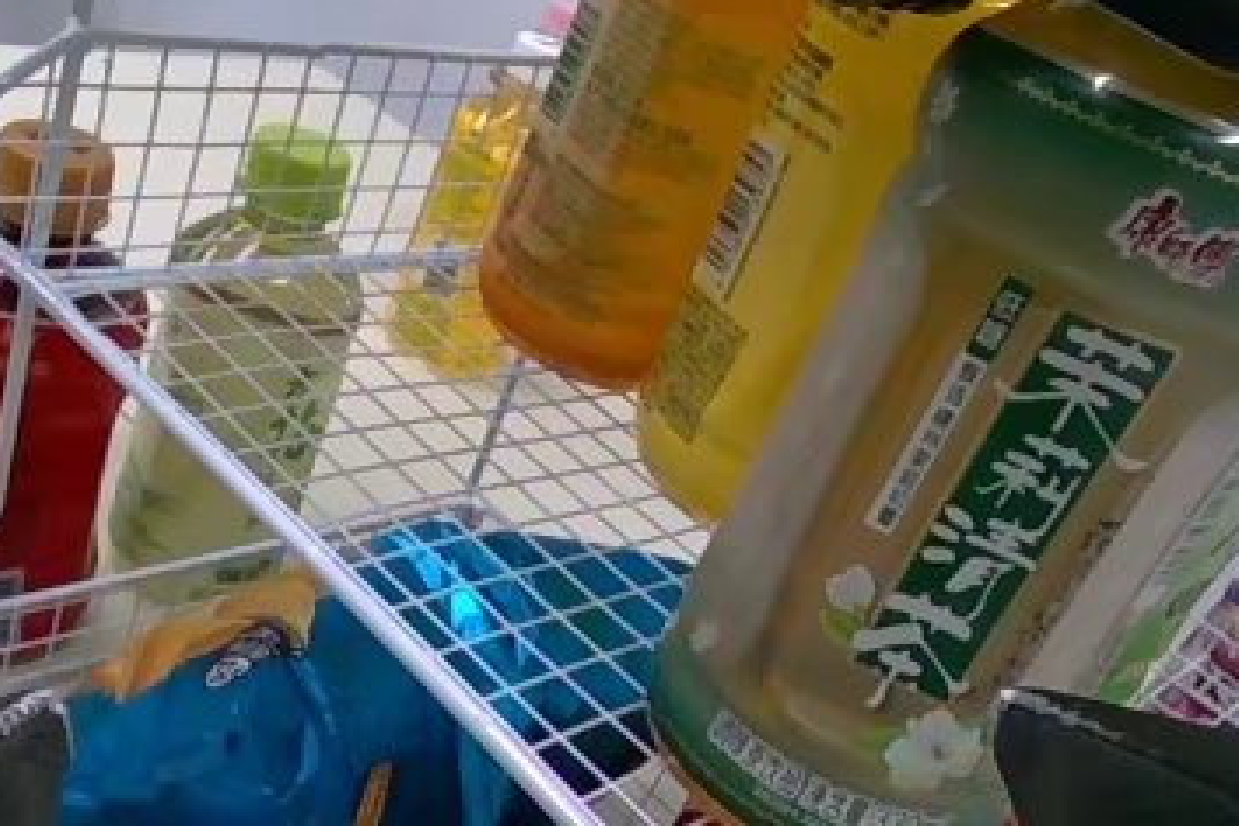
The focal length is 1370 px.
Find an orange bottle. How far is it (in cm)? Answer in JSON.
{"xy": [680, 40], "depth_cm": 27.5}
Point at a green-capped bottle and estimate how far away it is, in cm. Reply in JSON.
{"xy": [1132, 243], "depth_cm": 14.3}
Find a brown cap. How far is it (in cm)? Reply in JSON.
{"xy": [82, 197], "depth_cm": 29.5}
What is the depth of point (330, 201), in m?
0.389
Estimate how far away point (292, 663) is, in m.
0.276
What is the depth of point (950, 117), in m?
0.155
